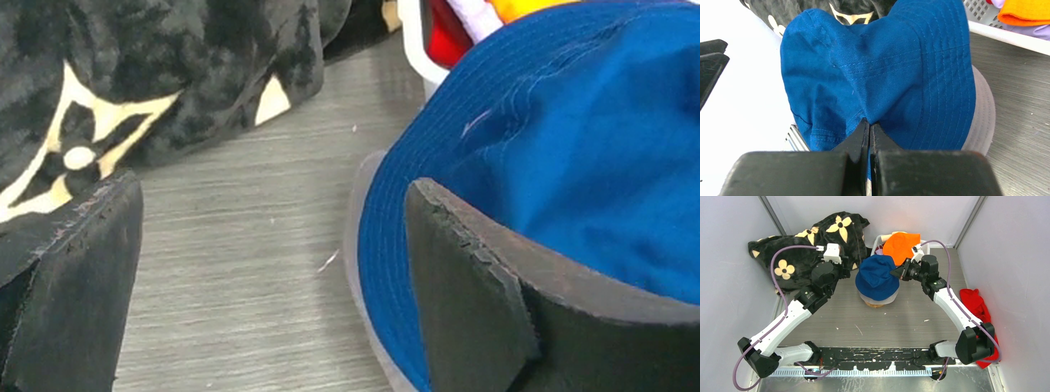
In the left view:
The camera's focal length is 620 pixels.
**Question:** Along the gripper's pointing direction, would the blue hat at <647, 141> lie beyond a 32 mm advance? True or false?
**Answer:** True

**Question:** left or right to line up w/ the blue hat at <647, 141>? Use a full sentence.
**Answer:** The side of the gripper that the blue hat at <647, 141> is on is the right.

